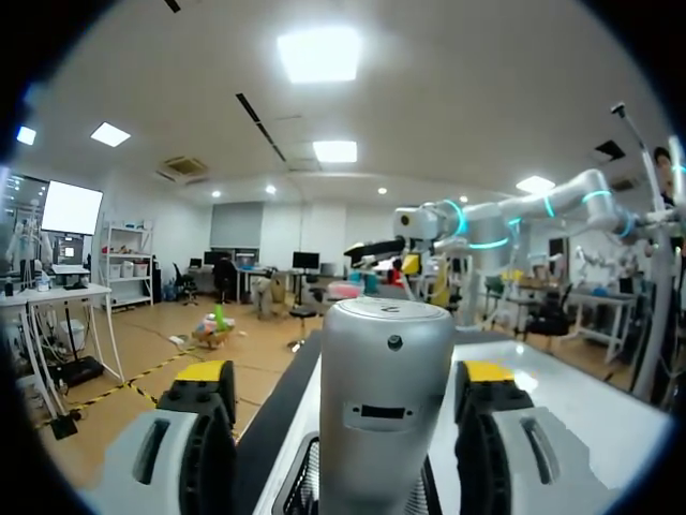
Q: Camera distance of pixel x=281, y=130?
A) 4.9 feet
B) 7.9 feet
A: B) 7.9 feet
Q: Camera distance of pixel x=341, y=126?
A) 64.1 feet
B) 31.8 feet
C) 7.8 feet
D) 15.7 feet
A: C) 7.8 feet
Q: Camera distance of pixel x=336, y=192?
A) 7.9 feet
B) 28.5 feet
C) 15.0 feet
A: C) 15.0 feet
